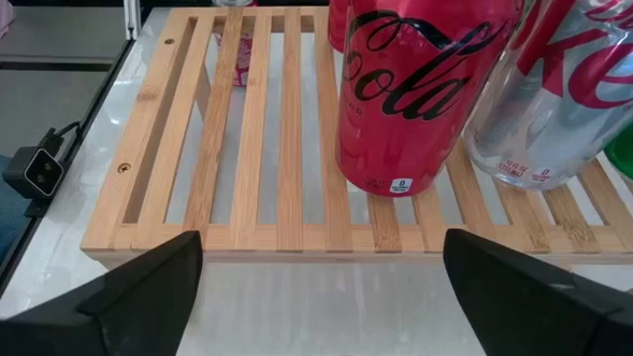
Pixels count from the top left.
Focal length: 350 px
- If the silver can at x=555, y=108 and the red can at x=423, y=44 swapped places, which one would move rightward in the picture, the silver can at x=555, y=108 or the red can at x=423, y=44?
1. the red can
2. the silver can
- 1.
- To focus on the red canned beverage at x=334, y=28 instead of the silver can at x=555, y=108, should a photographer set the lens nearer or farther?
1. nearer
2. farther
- 2.
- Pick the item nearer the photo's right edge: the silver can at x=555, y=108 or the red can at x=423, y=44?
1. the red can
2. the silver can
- 2.
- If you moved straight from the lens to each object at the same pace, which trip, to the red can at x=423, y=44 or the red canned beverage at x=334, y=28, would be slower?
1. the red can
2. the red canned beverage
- 2.
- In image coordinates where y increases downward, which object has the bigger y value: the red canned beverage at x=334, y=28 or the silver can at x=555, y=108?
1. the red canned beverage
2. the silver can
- 2.
